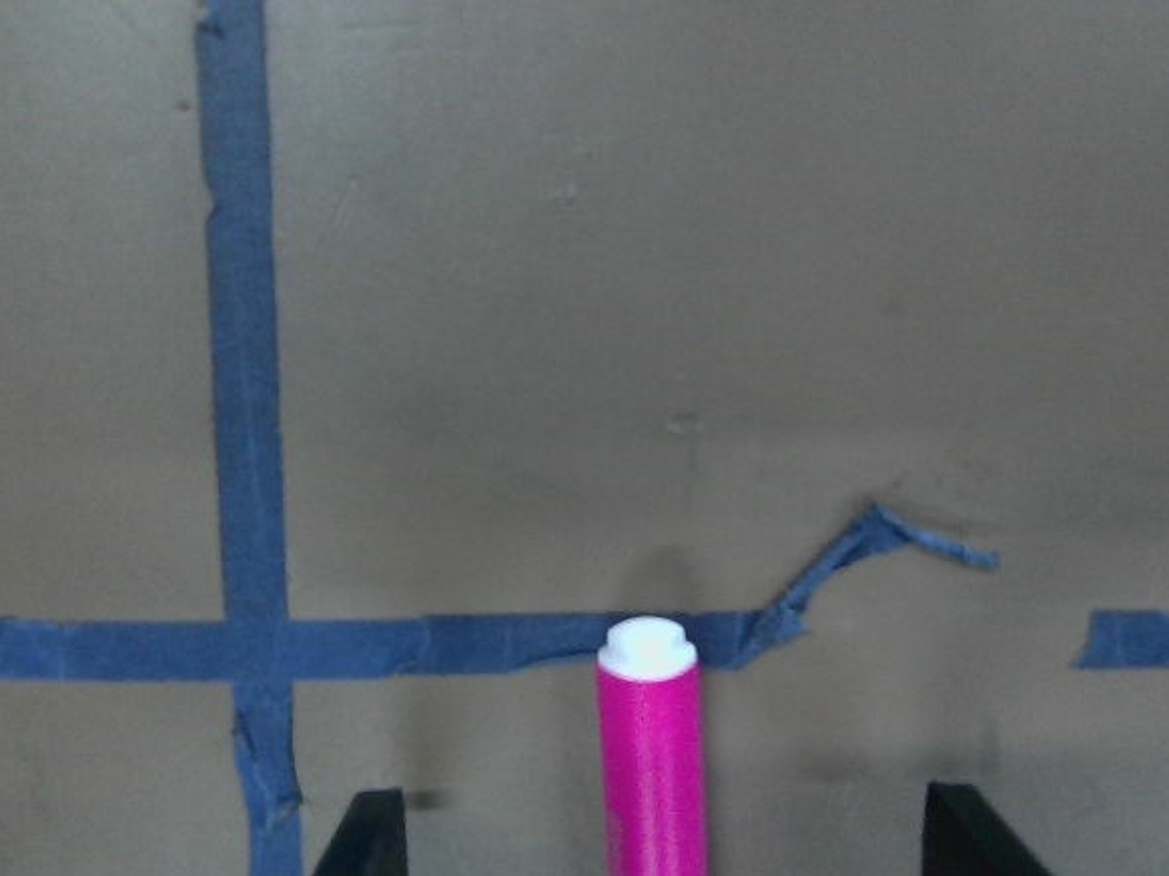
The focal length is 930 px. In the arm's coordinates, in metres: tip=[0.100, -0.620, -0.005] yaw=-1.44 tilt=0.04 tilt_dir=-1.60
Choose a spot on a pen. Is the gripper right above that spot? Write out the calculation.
Pen: pixel (650, 804)
Going straight down, the gripper lands at: (662, 823)
Offset right in the picture ≈ -0.004 m
Offset up in the picture ≈ 0.011 m
Picture right, in the arm's axes = (cos(yaw), sin(yaw)) = (cos(-1.44), sin(-1.44)) = (0.130, -0.991)
Picture up, in the arm's axes = (-sin(yaw), cos(yaw)) = (0.991, 0.130)
Move = offset right * picture right + offset up * picture up = -0.004 * (0.130, -0.991) + 0.011 * (0.991, 0.130) = (0.010, 0.005) m
Target = tip + move = (0.100, -0.620) + (0.010, 0.005) = (0.110, -0.615) m
Length of the move = sqrt(0.010^2 + 0.005^2) = 0.011 m
Lined up (within 0.02 m)? 0.011 < 0.02, so yes
